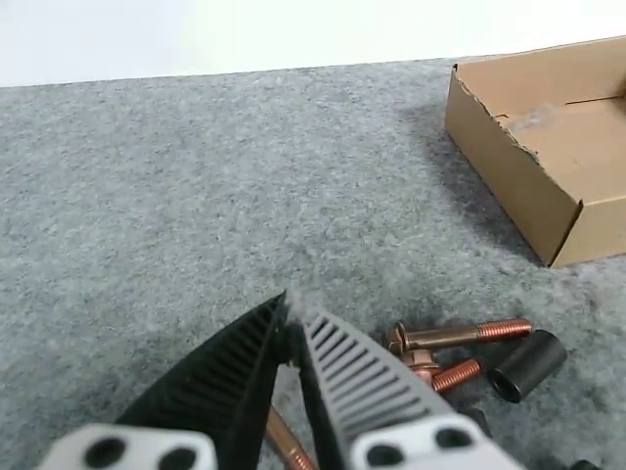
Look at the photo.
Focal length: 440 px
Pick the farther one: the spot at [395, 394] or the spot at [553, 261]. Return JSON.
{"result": "spot at [553, 261]"}
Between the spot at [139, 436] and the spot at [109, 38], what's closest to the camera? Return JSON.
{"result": "spot at [139, 436]"}
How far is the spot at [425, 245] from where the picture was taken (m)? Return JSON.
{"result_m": 0.272}
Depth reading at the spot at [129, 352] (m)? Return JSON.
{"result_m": 0.234}
